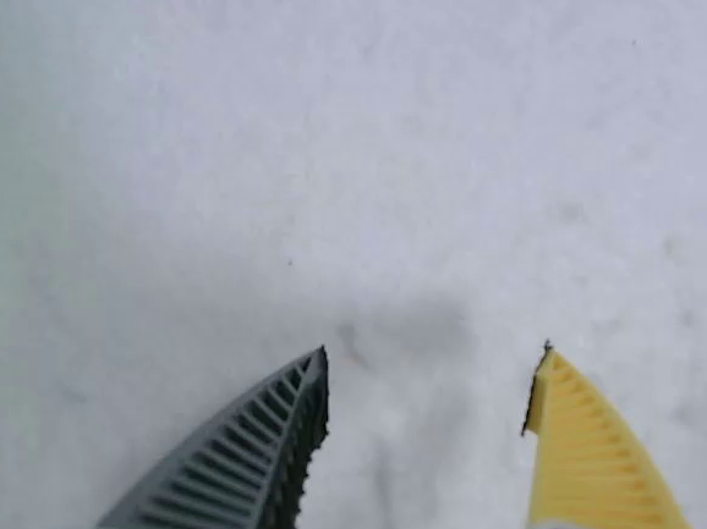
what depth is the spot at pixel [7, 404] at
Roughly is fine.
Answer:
Around 14 centimetres.
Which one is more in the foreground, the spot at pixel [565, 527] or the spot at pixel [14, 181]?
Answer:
The spot at pixel [565, 527] is closest.
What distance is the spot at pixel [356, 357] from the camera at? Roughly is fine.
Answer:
The spot at pixel [356, 357] sits about 14 centimetres away.
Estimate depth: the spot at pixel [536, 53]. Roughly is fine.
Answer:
Its depth is about 15 centimetres.
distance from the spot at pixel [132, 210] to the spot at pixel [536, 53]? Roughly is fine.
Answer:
Just about 11 centimetres.
